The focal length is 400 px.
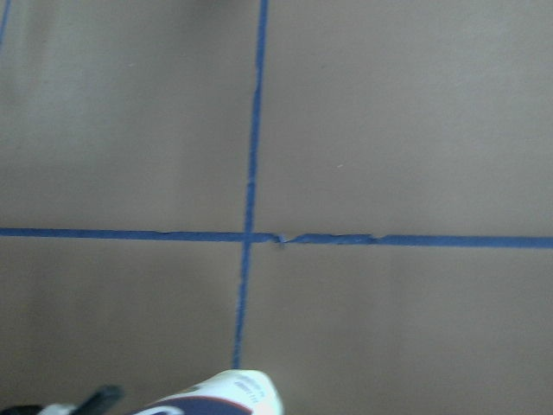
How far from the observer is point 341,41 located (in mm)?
439

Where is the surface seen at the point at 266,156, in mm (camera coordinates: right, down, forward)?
(-12, -54, 434)

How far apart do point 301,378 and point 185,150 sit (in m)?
0.274

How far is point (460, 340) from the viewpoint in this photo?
350 mm

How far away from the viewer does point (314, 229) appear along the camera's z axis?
403 millimetres

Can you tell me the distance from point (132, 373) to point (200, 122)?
11.15 inches

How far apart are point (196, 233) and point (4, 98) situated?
357 mm

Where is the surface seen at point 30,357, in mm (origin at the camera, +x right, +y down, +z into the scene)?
(-282, 173, 454)

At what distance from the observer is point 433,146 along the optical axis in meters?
0.391

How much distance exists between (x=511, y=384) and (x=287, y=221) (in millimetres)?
242

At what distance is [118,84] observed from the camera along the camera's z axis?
1.654 feet

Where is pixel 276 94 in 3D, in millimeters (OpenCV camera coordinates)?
(-2, -124, 446)

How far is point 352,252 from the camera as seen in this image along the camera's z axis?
0.389m

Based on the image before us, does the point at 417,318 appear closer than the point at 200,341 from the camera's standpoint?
Yes

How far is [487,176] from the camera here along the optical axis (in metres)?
0.373

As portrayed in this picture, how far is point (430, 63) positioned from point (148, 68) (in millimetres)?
331

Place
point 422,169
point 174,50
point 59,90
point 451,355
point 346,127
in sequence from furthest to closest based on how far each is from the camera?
point 59,90 → point 174,50 → point 346,127 → point 422,169 → point 451,355

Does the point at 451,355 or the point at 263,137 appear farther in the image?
the point at 263,137

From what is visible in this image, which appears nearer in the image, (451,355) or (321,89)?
(451,355)

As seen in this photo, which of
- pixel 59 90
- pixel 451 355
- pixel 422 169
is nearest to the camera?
pixel 451 355

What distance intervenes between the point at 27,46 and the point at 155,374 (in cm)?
48.2

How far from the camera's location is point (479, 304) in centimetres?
35.2

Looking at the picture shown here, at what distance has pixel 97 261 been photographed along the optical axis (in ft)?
1.506
